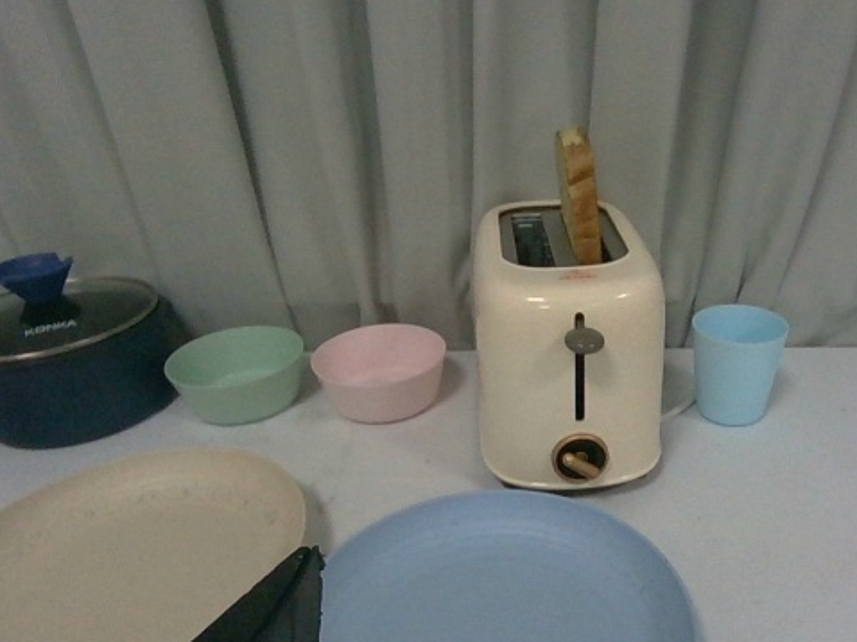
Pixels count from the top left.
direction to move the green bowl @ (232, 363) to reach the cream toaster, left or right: right
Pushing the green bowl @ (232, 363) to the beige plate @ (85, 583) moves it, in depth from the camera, closer
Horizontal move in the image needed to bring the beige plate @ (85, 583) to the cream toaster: right.
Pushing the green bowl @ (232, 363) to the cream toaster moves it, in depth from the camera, closer
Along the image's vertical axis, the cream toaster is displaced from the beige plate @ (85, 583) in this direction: up.
